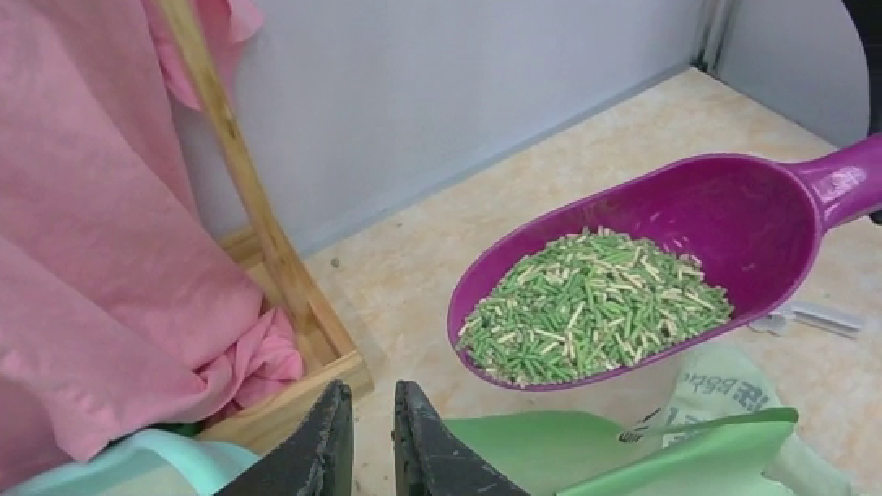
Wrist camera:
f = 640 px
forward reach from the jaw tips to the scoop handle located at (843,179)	82 mm
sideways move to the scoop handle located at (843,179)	right 149 mm
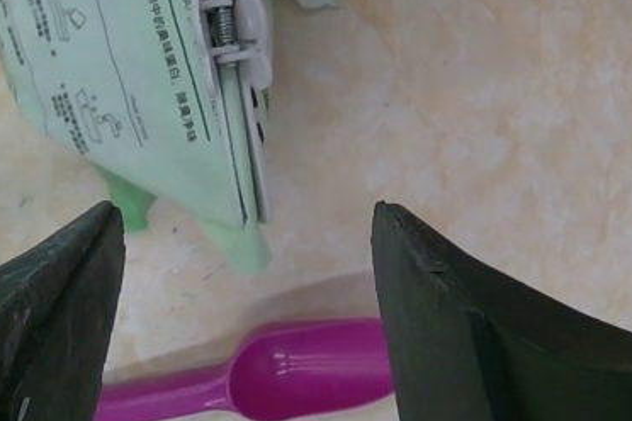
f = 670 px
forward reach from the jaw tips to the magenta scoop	77 mm
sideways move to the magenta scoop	right 20 mm
